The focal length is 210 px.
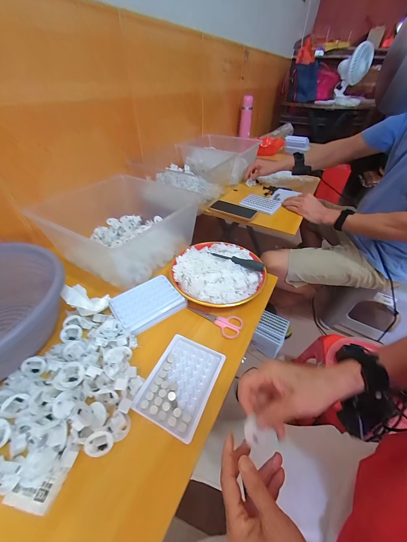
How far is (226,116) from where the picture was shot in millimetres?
1301

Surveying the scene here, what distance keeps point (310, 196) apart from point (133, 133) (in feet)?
2.226

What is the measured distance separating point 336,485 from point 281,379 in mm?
209

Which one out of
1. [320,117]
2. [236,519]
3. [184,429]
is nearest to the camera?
[236,519]

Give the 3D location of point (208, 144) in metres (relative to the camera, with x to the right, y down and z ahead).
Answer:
(0.024, -0.645, 1.095)

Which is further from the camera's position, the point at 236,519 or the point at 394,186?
the point at 394,186

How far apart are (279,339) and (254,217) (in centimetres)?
47.7

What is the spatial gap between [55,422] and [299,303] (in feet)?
3.416

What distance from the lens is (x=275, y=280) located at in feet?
1.715

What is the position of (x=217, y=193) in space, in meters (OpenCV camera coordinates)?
(0.056, -0.311, 0.861)

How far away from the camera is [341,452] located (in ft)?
1.066

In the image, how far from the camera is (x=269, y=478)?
0.244 m

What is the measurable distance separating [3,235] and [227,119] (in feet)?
4.355

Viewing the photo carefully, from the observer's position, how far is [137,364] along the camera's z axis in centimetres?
36.4

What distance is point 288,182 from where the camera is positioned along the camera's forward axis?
105.3cm

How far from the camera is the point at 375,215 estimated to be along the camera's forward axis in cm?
62.1

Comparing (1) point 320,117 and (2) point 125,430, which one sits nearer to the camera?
(2) point 125,430

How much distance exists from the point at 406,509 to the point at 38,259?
61.2cm

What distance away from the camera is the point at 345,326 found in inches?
36.65

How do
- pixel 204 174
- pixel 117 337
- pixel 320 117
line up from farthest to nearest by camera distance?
pixel 320 117 > pixel 204 174 > pixel 117 337

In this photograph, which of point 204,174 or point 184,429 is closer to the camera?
point 184,429

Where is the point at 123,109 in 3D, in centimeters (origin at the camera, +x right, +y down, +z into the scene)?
(-26.9, -54.5, 72.0)

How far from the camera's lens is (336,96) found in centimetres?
159.0
